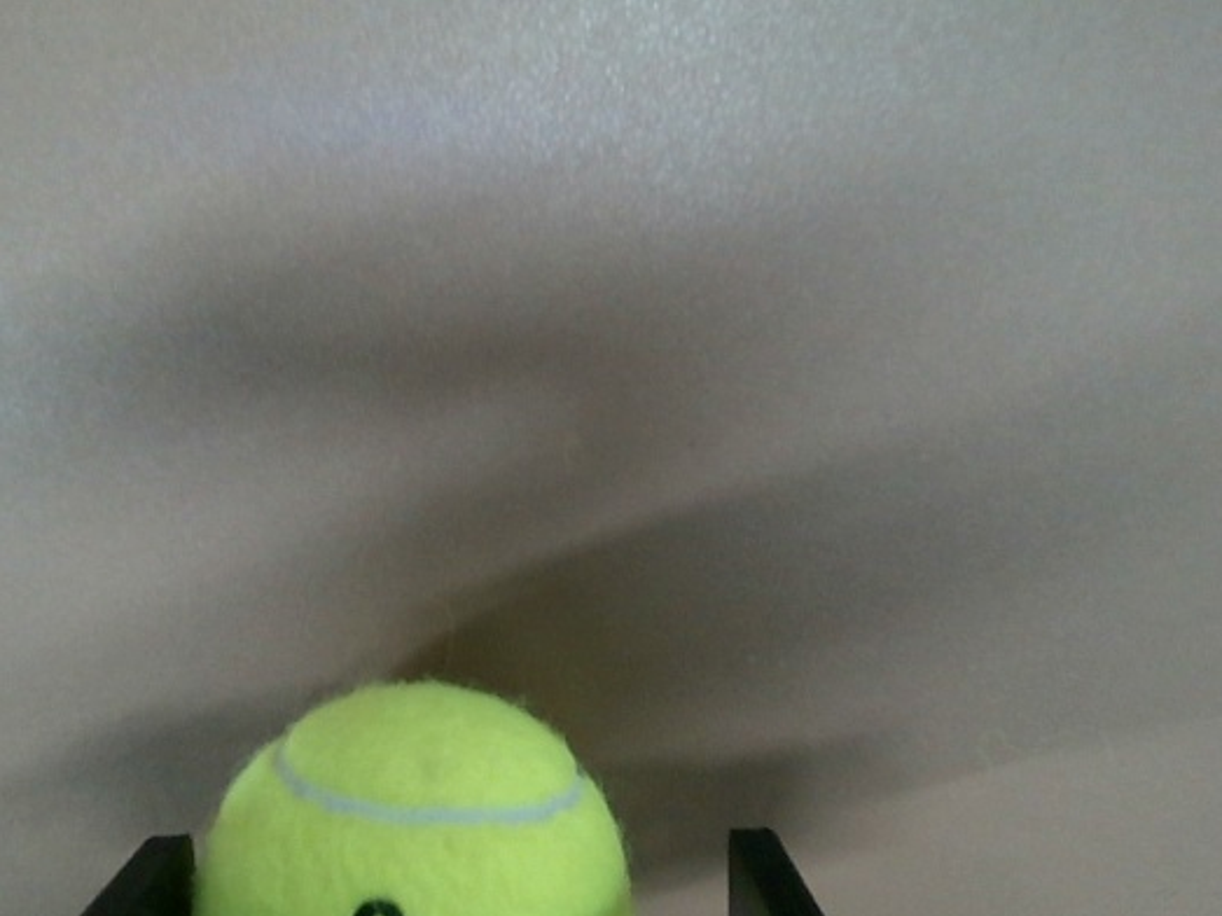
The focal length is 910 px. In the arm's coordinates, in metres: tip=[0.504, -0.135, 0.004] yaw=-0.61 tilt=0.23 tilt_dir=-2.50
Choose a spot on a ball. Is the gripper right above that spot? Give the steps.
Ball: at (414, 884)
Going straight down, the gripper lands at: (471, 813)
Gap right in the picture ≈ -0.001 m
Gap up in the picture ≈ 0.027 m (measured in the arm's xy plane; from this camera angle, the point appears below the landing spot)
Picture right, in the arm's axes = (cos(yaw), sin(yaw)) = (cos(-0.61), sin(-0.61)) = (0.820, -0.573)
Picture up, in the arm's axes = (-sin(yaw), cos(yaw)) = (0.573, 0.820)
Move = gap right · picture right + gap up · picture up = -0.001 · (0.820, -0.573) + 0.027 · (0.573, 0.820) = (0.015, 0.023) m
Goal = tip + move = (0.504, -0.135) + (0.015, 0.023) = (0.519, -0.112) m
Distance to move = √(0.015² + 0.023²) = 0.027 m
Lined up (within 0.02 m)? 0.027 ≥ 0.02, so no
